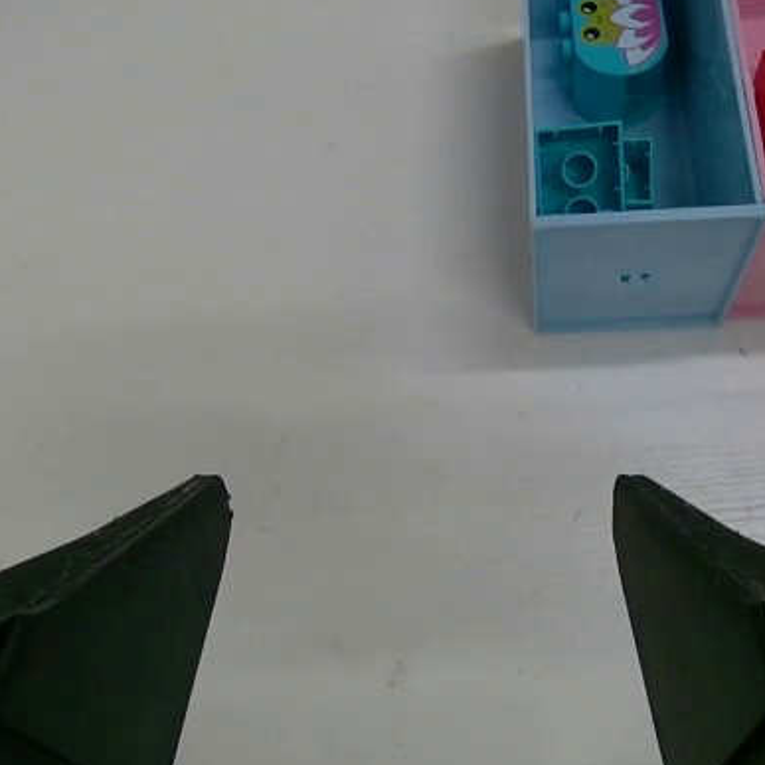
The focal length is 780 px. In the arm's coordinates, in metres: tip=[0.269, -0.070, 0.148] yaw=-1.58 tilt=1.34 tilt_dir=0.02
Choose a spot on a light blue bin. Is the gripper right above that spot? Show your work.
Light blue bin: at (665, 265)
Going straight down, the gripper lands at: (474, 620)
Gap right in the picture: about 0.073 m
Gap up in the picture: about 0.109 m
Picture right, in the arm's axes = (cos(yaw), sin(yaw)) = (cos(-1.58), sin(-1.58)) = (-0.009, -1.000)
Picture up, in the arm's axes = (-sin(yaw), cos(yaw)) = (1.000, -0.009)
Move = gap right * picture right + gap up * picture up = 0.073 * (-0.009, -1.000) + 0.109 * (1.000, -0.009) = (0.108, -0.074) m
Target = tip + move = (0.269, -0.070) + (0.108, -0.074) = (0.377, -0.144) m
Distance to move = sqrt(0.108^2 + (-0.074)^2) = 0.131 m
Lined up (within 0.02 m)? 0.131 >= 0.02, so no
